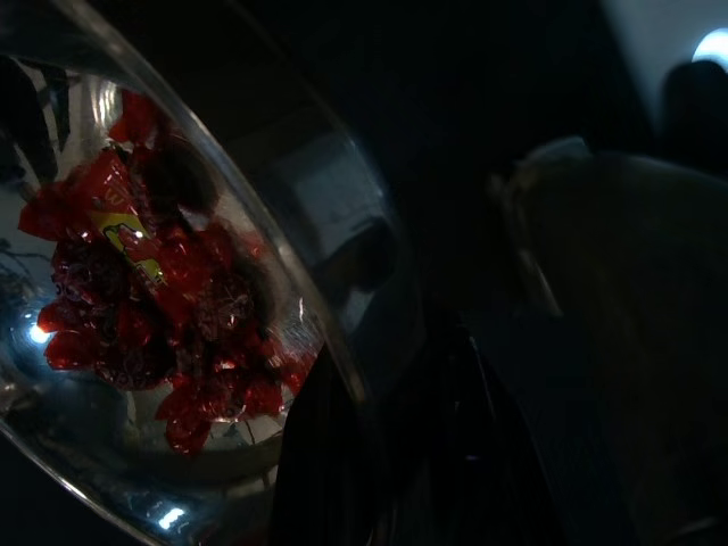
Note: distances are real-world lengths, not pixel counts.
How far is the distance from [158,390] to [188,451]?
1.09 inches

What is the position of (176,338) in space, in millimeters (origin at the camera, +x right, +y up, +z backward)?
(-68, -23, -163)

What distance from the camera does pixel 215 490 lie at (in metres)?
0.186

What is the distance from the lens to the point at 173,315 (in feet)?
0.527

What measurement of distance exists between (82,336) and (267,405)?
7.8 cm

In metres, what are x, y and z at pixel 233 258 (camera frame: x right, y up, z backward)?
(-0.041, 0.005, -0.143)

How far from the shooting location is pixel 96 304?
166 mm

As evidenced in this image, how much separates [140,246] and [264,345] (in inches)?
2.09

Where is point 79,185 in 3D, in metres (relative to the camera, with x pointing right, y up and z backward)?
(-0.097, 0.030, -0.153)

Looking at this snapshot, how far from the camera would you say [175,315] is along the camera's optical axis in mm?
160

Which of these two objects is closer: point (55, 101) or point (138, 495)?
point (55, 101)

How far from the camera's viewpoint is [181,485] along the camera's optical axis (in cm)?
18.8

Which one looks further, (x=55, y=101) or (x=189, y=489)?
(x=189, y=489)

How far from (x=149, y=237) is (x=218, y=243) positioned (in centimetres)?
2.4

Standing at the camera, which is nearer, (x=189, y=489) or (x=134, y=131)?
(x=134, y=131)

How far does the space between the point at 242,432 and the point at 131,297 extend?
2.60 inches

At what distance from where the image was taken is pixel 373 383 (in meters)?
0.069

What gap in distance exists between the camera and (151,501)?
0.612ft

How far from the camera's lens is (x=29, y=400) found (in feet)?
0.632

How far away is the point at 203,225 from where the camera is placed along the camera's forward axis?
14.0cm
